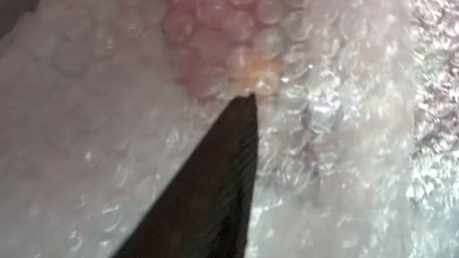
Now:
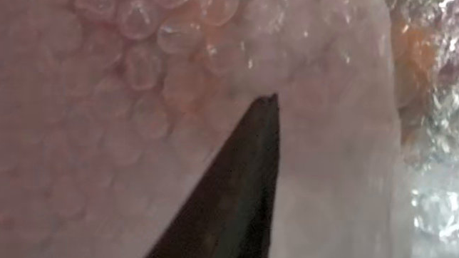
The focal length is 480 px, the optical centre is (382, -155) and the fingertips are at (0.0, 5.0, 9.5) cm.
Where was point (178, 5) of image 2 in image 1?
[267, 58]
